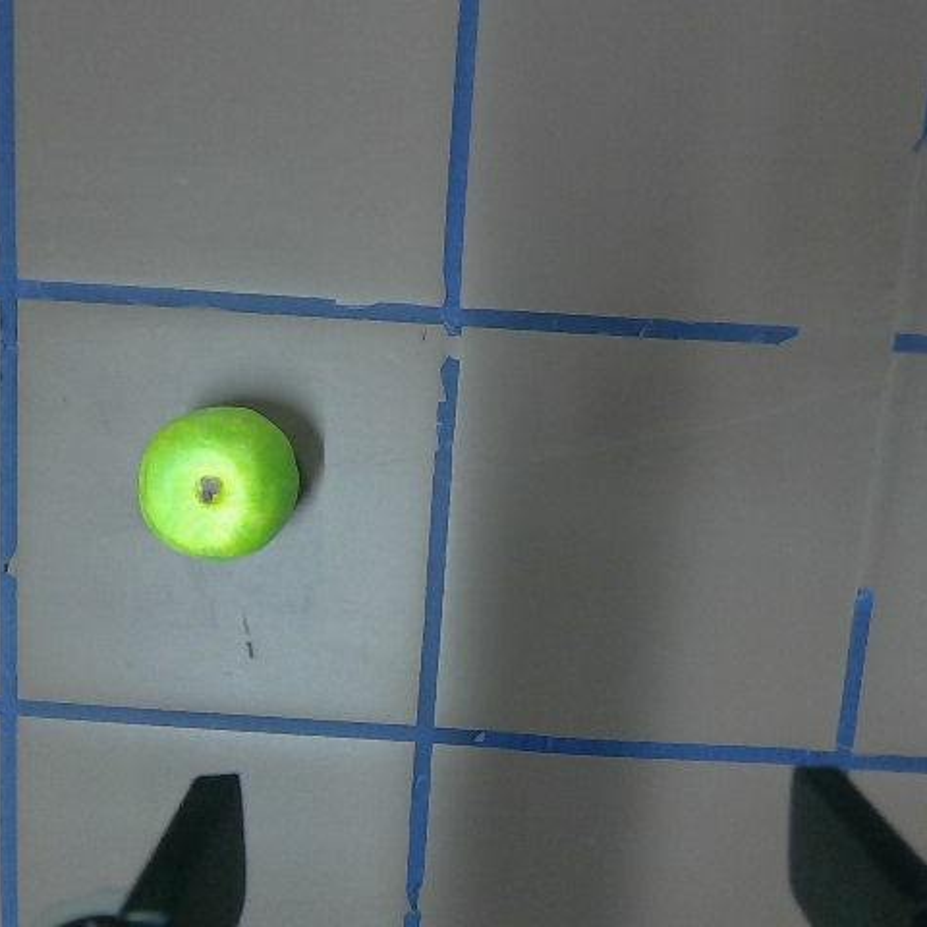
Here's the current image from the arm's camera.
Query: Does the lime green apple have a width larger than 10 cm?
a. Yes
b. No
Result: b.
